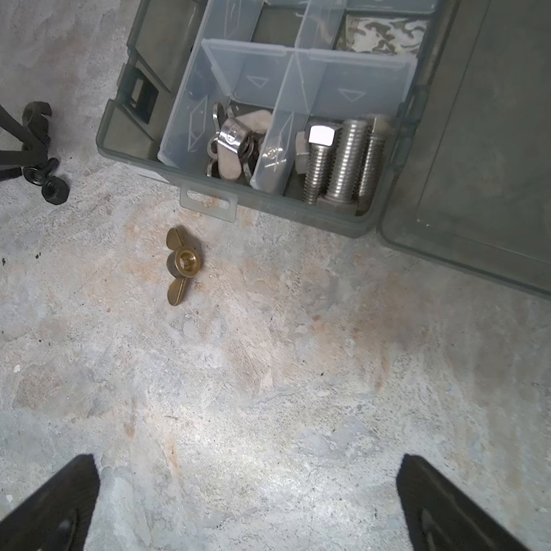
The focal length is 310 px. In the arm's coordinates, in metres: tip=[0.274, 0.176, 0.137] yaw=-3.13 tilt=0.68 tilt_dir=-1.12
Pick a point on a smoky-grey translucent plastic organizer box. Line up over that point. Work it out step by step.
Smoky-grey translucent plastic organizer box: at (115, 129)
Going straight down, the gripper lands at: (303, 396)
Error right in the image ≈ -0.126 m
Error up in the image ≈ 0.182 m
Image right, in the arm's axes = (cos(yaw), sin(yaw)) = (cos(-3.13), sin(-3.13)) = (-1.000, -0.012)
Image up, in the arm's axes = (-sin(yaw), cos(yaw)) = (0.012, -1.000)
Move = error right × image right + error up × image up = -0.126 × (-1.000, -0.012) + 0.182 × (0.012, -1.000) = (0.128, -0.180) m
Goal = tip + move = (0.274, 0.176) + (0.128, -0.180) = (0.402, -0.004) m
Distance to move = √(0.128² + (-0.180)²) = 0.221 m
Lined up before the move (within 0.02 m)? 0.221 ≥ 0.02, so no
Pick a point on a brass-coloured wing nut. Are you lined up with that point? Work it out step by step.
Brass-coloured wing nut: at (183, 262)
Going straight down, the gripper lands at: (303, 396)
Error right in the image ≈ -0.091 m
Error up in the image ≈ 0.094 m
Image right, in the arm's axes = (cos(yaw), sin(yaw)) = (cos(-3.13), sin(-3.13)) = (-1.000, -0.012)
Image up, in the arm's axes = (-sin(yaw), cos(yaw)) = (0.012, -1.000)
Move = error right × image right + error up × image up = -0.091 × (-1.000, -0.012) + 0.094 × (0.012, -1.000) = (0.092, -0.093) m
Goal = tip + move = (0.274, 0.176) + (0.092, -0.093) = (0.366, 0.083) m
Distance to move = √(0.092² + (-0.093)²) = 0.131 m
Lined up (within 0.02 m)? 0.131 ≥ 0.02, so no
